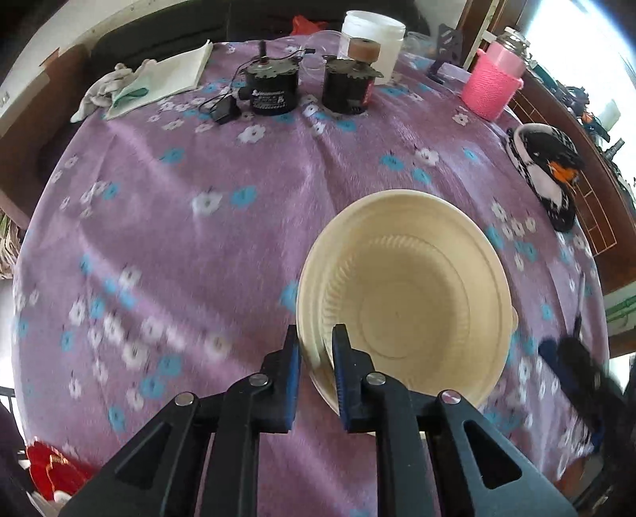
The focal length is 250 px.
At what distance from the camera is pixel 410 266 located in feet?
0.547

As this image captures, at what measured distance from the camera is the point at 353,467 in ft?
0.397

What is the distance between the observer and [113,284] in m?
0.151

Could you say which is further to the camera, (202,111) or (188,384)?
(202,111)

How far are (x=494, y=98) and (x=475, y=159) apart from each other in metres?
0.160

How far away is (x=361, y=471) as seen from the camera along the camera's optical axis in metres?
0.120

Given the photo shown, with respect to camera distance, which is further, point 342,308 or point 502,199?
point 502,199

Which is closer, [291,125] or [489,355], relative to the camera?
[489,355]

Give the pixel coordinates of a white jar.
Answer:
(373, 35)

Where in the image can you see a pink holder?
[493, 85]

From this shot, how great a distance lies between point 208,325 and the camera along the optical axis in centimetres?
14.6

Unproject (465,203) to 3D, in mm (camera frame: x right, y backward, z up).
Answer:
(150, -209, 65)

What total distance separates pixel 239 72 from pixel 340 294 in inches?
14.00

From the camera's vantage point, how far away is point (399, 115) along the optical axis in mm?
249

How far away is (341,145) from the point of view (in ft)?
0.712

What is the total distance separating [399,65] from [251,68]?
29.3 centimetres

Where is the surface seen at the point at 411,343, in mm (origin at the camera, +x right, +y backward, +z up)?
(66, -158, -53)

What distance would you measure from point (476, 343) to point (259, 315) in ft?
0.499

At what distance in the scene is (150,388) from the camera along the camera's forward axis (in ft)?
0.436
